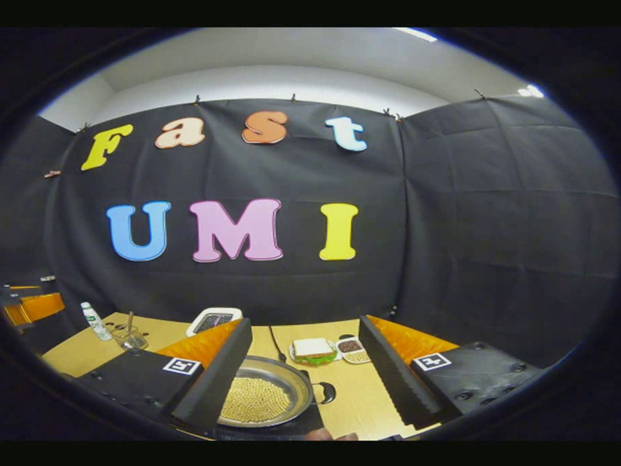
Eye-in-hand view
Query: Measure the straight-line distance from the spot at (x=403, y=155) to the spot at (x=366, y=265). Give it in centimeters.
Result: Around 66.4 centimeters.
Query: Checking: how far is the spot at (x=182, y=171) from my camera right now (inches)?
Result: Around 27.7 inches.
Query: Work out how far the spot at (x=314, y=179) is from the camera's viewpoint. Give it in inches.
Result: Around 32.0 inches.
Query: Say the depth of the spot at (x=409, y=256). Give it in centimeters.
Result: Around 92.0 centimeters.
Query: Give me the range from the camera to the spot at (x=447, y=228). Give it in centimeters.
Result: Around 74.7 centimeters.
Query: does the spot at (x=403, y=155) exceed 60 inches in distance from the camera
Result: No.
